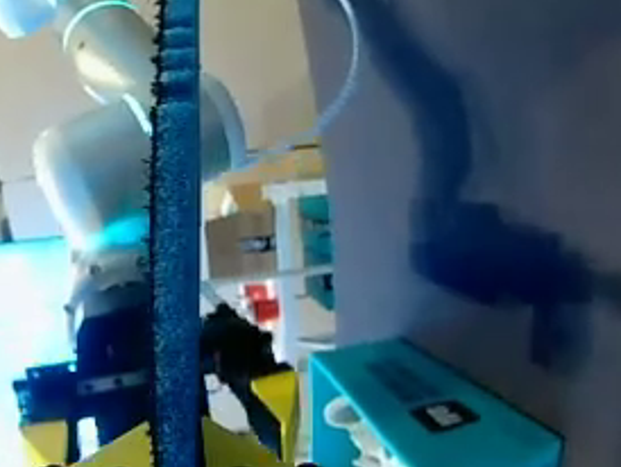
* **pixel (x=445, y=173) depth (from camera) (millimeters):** 537
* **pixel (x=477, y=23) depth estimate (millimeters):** 423
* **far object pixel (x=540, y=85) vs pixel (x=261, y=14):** pixel (x=261, y=14)
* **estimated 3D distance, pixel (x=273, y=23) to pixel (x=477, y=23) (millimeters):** 1805
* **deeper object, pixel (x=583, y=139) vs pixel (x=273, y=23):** pixel (x=273, y=23)
